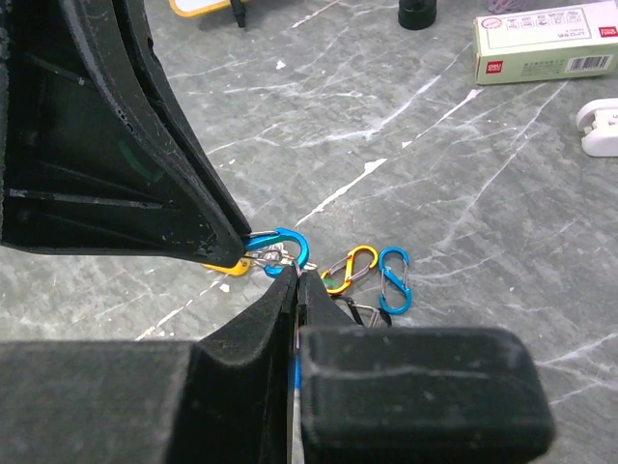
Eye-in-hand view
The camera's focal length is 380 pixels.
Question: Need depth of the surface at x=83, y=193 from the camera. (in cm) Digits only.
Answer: 11.8

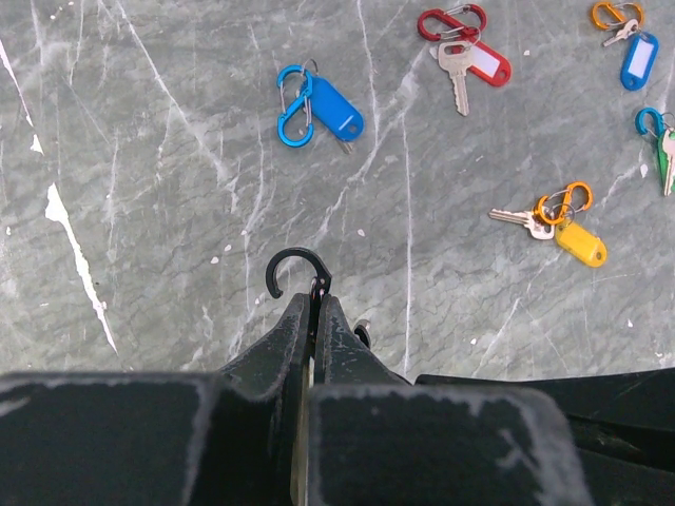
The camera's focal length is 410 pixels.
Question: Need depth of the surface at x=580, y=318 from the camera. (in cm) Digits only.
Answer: 30.4

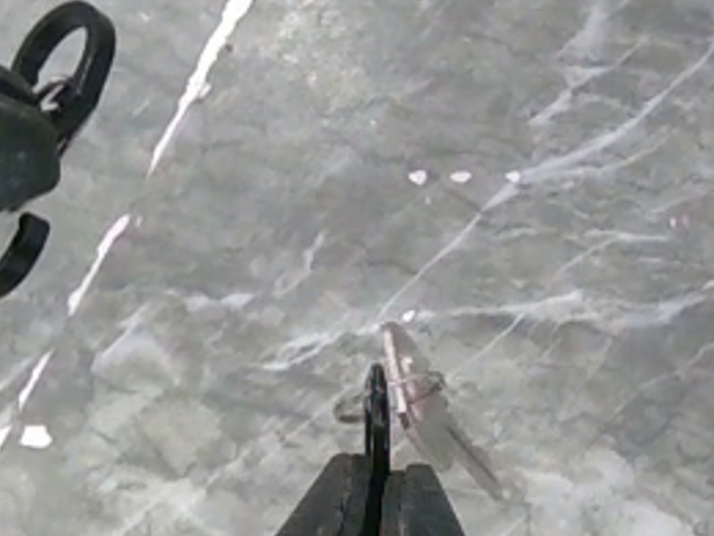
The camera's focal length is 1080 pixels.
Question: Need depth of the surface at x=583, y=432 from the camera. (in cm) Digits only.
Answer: 24.7

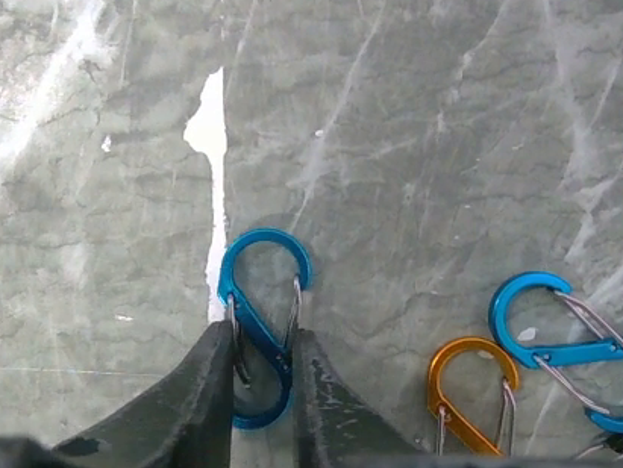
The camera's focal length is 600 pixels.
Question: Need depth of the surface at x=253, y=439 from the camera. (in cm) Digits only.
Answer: 15.2

